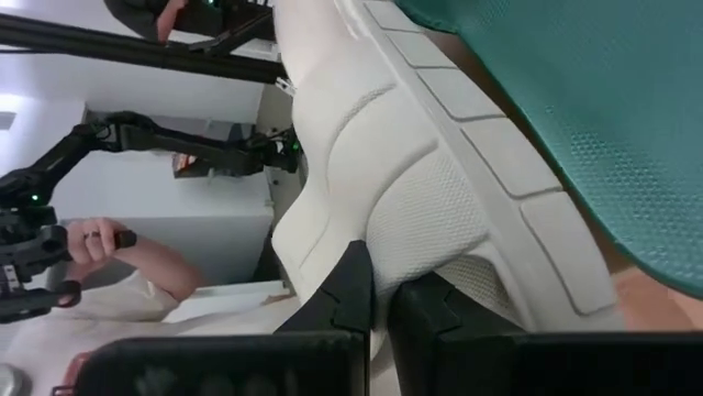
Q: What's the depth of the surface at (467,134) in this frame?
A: 10.4 cm
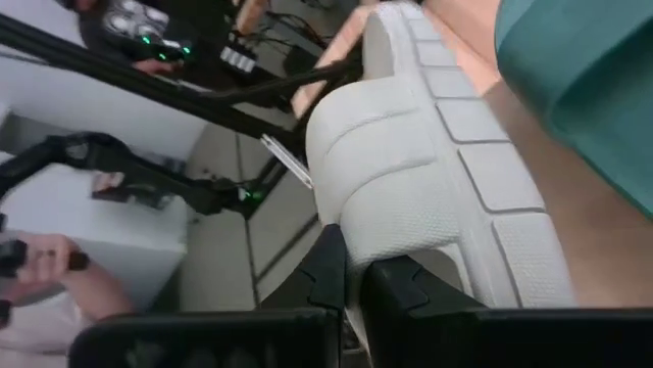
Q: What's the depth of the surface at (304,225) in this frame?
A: 226.1 cm
